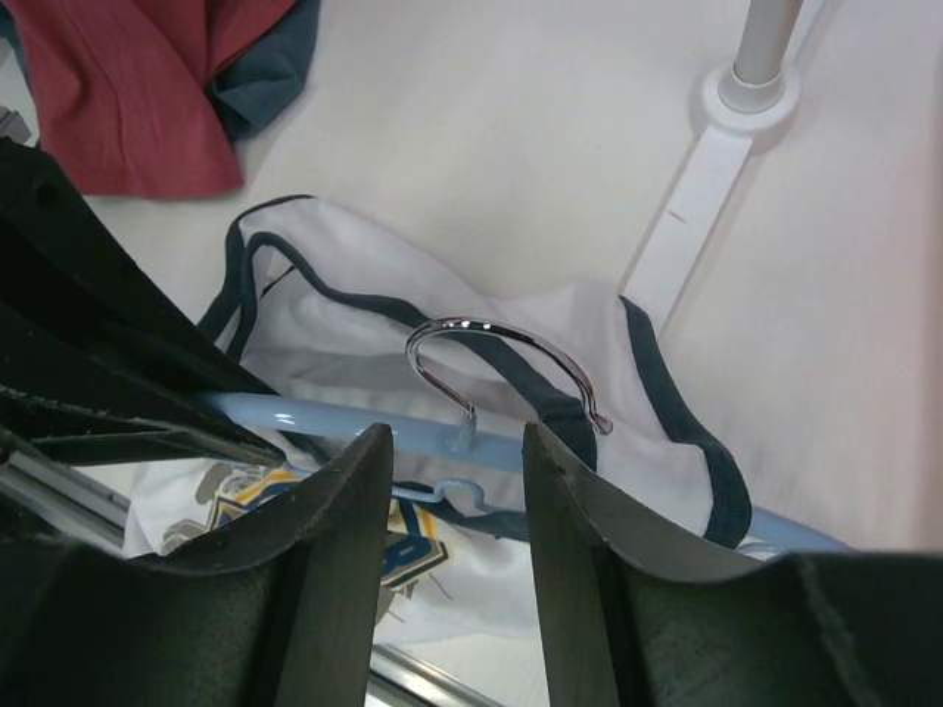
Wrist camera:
Question: Which way, left or right, should the maroon garment seen at column 123, row 69 be dragged across the image to reach the metal hook seen at column 450, row 394?
Answer: right

Question: To place the metal hook seen at column 450, row 394 at the maroon garment seen at column 123, row 69, would a person move it down or up in the picture?
Answer: up

Question: Moving 0.43 m along the pointing direction, do the gripper's fingertips undershoot the maroon garment seen at column 123, row 69?
Answer: no

